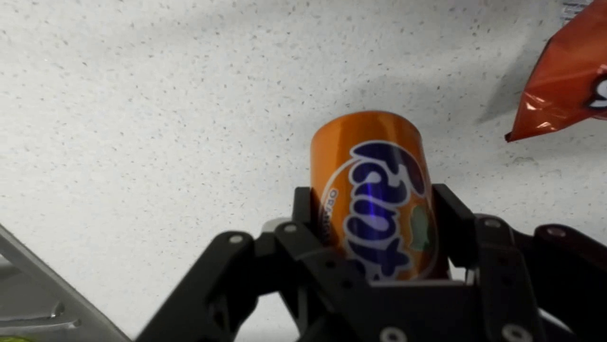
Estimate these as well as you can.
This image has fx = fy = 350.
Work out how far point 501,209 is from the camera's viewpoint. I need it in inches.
~12.5 inches
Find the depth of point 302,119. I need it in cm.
~26.9 centimeters
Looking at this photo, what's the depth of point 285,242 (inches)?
~4.5 inches
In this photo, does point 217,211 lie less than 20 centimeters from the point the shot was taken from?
no
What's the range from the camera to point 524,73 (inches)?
~9.3 inches
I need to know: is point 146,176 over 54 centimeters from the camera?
no
